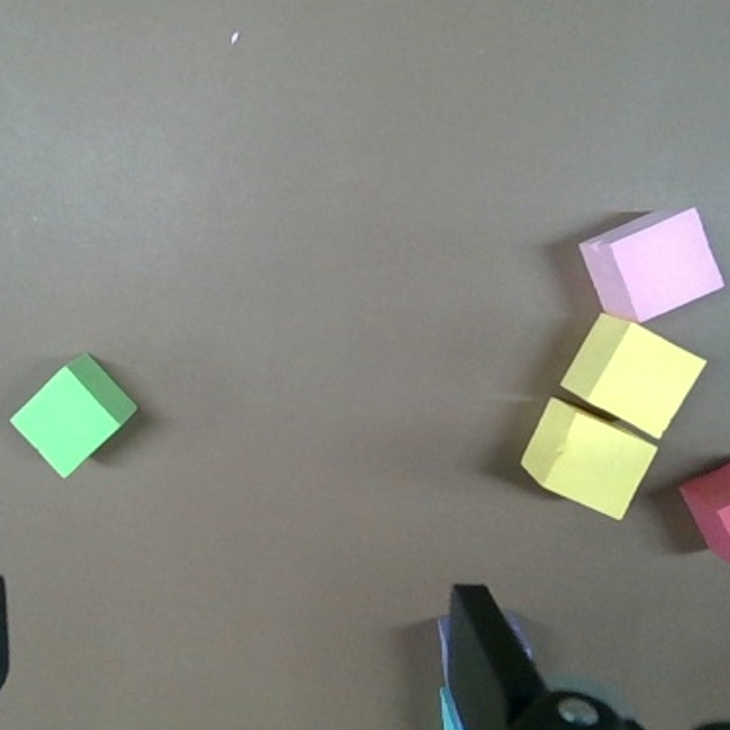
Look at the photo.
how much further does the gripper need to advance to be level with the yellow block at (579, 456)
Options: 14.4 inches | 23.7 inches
14.4 inches
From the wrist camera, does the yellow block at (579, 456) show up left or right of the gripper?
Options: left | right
right
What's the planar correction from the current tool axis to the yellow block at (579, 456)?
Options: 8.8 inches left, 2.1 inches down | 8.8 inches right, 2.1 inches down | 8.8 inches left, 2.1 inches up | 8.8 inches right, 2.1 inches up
8.8 inches right, 2.1 inches down
